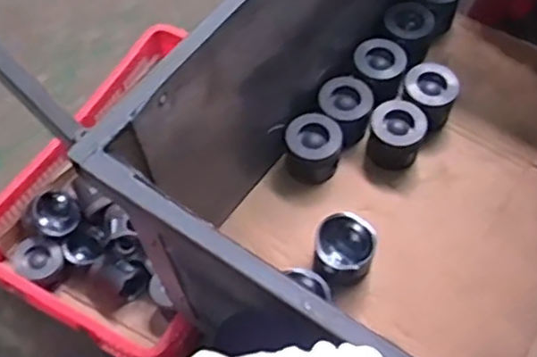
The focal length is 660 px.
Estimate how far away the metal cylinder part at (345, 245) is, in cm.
95.9
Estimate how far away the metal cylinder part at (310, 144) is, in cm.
104.5
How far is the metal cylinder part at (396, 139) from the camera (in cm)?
106.3
